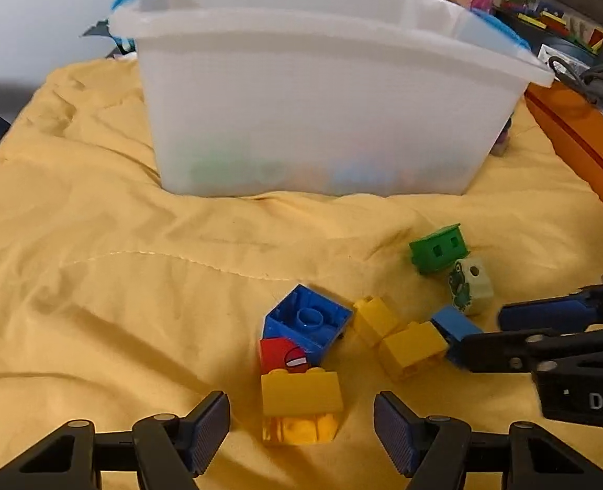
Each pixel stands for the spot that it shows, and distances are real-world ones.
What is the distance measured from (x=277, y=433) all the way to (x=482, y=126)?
0.754ft

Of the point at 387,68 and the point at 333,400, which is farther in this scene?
the point at 387,68

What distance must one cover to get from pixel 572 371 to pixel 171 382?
15.9 cm

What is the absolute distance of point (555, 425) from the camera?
16.4cm

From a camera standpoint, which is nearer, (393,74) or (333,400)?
(333,400)

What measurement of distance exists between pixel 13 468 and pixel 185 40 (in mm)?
188

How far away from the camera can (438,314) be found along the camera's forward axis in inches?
7.76

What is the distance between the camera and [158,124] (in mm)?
216

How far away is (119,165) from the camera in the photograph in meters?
0.269

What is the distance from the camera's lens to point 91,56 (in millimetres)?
648

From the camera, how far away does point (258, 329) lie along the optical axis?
0.626 ft

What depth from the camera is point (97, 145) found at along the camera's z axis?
0.938 ft

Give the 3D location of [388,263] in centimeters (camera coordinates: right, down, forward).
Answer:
(5.1, 1.0, 22.9)

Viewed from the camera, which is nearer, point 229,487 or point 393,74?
point 229,487

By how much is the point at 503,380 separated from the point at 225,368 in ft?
0.484

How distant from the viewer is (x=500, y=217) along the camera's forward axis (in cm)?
28.4

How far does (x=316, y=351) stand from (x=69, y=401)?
117 mm

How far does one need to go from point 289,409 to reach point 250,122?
160mm

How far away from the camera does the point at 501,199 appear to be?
0.996 feet

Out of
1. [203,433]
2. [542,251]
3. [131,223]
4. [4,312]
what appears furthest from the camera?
[542,251]

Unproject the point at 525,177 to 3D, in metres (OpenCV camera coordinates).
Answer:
(0.225, -0.077, 0.347)

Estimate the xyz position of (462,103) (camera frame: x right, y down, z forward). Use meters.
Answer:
(0.101, -0.093, 0.223)

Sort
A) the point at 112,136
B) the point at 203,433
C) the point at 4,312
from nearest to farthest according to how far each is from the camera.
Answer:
the point at 203,433, the point at 4,312, the point at 112,136
